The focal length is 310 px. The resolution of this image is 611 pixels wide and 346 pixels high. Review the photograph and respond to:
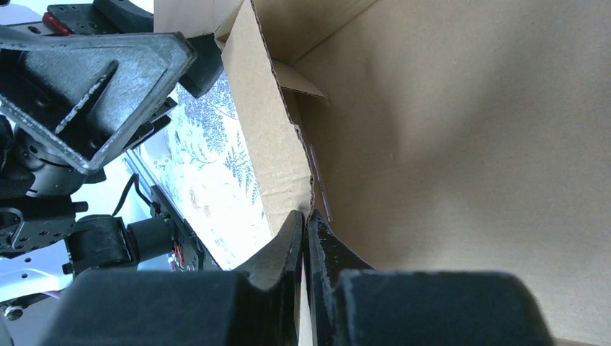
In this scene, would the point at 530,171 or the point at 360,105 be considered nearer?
the point at 530,171

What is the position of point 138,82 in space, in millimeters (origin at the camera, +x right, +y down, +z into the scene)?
(-84, -46, 152)

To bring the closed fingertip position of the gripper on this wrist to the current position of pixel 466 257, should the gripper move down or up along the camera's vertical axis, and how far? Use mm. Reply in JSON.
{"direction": "down", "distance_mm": 24}

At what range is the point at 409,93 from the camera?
0.165m

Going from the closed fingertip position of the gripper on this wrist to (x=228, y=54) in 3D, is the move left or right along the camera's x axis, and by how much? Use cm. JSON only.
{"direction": "left", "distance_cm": 4.2}

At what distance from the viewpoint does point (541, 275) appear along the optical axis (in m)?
0.136

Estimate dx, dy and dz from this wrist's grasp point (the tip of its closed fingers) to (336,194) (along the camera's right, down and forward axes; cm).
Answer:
(2.1, -0.6, 7.2)

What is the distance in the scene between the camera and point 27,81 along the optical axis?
15.8 centimetres

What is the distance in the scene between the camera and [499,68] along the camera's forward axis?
13.3 centimetres

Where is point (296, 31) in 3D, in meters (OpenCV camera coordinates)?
(-0.008, -0.093, 0.200)

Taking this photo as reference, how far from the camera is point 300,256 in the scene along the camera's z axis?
0.087 m

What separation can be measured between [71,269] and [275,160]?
0.386 metres

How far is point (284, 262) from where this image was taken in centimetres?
8.2

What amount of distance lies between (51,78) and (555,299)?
0.854 feet

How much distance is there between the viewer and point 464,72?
14.3cm

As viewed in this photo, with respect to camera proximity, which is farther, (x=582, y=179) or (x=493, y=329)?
(x=582, y=179)

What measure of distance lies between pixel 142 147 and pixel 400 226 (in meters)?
0.417

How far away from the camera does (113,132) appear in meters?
0.166

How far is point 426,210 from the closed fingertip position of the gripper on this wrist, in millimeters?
70

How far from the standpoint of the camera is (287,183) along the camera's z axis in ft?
0.482

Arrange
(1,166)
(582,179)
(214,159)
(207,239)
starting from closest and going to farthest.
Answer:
(582,179)
(1,166)
(214,159)
(207,239)

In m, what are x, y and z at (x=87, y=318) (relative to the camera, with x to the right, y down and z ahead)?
(-0.022, 0.014, 0.030)

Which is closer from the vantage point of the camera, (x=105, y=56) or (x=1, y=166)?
(x=105, y=56)

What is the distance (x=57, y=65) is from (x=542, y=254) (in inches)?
9.61

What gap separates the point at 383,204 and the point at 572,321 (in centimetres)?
10.1

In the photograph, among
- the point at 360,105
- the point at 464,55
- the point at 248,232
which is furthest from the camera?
the point at 248,232

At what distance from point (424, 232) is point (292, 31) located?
0.484 ft
